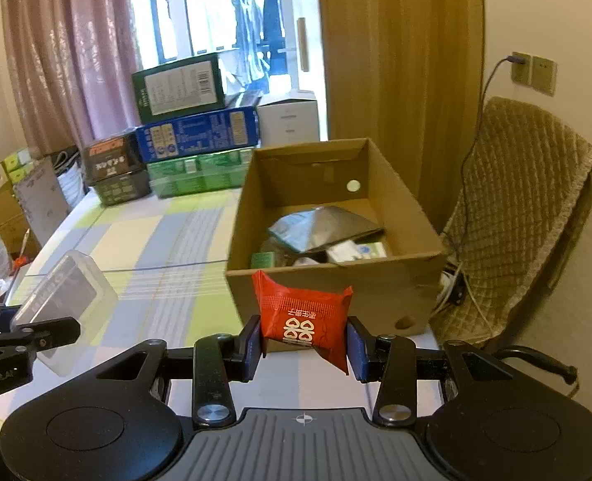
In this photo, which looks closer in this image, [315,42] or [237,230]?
[237,230]

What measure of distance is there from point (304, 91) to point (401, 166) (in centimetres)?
39.3

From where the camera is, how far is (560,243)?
0.504m

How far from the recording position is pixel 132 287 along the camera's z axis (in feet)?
1.502

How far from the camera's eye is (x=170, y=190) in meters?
0.675

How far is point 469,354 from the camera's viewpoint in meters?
0.076

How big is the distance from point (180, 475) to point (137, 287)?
1.589 feet

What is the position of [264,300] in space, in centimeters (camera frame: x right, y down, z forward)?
(-1.4, 2.6, 13.3)

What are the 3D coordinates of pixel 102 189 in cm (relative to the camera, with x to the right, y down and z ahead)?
(-48.4, -13.1, 65.9)

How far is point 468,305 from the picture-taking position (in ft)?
2.402

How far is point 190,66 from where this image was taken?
0.519 m

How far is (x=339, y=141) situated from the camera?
1.700 feet

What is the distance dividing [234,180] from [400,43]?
563mm

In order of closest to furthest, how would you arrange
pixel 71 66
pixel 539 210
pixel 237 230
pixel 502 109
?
pixel 237 230, pixel 539 210, pixel 502 109, pixel 71 66

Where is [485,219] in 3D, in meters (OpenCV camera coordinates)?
(0.520, -0.062, 0.738)

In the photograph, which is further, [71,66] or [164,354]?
[71,66]

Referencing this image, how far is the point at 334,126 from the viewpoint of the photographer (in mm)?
801

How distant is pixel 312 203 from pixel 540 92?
624mm

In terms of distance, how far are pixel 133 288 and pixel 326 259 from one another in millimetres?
316

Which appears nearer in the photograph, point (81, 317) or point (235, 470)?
point (235, 470)

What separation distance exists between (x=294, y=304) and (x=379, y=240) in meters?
0.379

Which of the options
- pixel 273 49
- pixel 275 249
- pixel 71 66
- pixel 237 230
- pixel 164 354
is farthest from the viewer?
pixel 273 49

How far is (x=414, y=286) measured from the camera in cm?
28.4
